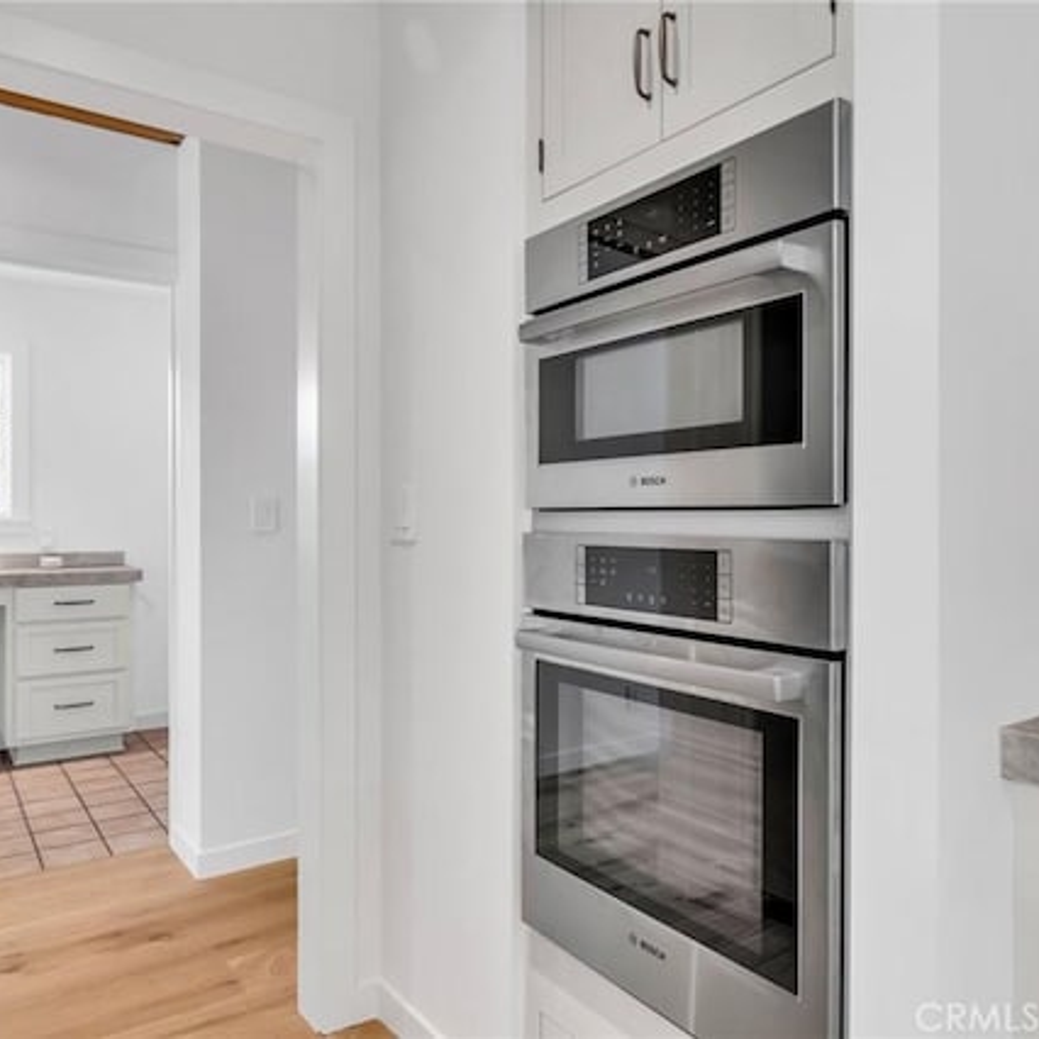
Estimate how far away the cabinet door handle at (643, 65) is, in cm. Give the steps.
Endpoints: (642, 27), (643, 101)
True span ≈ 11.4 cm
Span in pixels = √((643 − 642)² + (101 − 27)²) = 74 px
Focal length ≈ 920 px
Depth = focal length × true span ÷ span in pixels = 920 × 11.4 ÷ 74 = 141.7 cm
